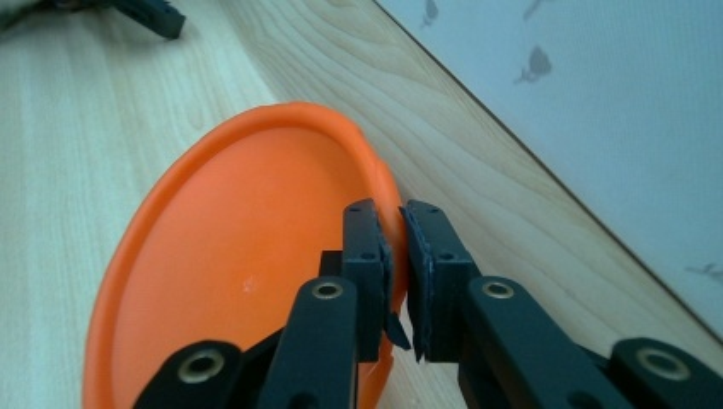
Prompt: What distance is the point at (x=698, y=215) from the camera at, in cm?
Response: 11.5 cm

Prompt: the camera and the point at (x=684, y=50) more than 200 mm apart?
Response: no

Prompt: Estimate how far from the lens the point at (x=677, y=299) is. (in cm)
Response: 14.0 cm

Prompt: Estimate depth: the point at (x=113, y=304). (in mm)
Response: 163 mm

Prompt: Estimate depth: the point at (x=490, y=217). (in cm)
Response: 16.7 cm

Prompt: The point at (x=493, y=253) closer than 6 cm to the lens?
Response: no

